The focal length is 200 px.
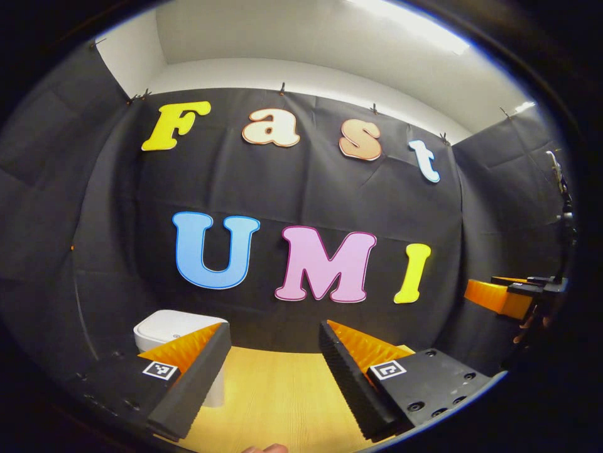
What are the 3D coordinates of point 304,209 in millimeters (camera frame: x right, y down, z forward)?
(13, -69, 732)

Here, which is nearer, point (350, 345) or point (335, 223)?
point (350, 345)

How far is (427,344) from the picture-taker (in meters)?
0.739

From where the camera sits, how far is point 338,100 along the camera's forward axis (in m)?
0.846

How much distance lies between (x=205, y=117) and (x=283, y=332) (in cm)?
112.7

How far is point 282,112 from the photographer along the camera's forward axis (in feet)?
2.553

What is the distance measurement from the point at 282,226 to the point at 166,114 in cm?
88.2

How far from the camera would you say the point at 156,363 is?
0.170ft

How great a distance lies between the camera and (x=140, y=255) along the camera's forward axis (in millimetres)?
631

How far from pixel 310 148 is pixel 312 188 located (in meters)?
0.202

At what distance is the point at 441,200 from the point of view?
82.0 centimetres

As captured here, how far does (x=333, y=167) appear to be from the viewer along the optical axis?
77.2 cm

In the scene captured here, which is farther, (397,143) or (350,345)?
(397,143)

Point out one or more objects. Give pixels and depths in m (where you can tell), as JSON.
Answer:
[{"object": "booth wall", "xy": [308, 189], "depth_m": 0.743}, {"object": "counter", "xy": [276, 403]}, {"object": "garbage bin", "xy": [174, 327], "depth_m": 0.359}]

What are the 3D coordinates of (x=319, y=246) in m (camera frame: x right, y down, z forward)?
(0.066, 0.083, 0.723)

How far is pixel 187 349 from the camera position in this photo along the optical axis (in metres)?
0.080

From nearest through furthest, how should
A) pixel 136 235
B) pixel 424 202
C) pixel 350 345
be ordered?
pixel 350 345 < pixel 136 235 < pixel 424 202

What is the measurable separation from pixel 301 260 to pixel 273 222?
0.185 metres
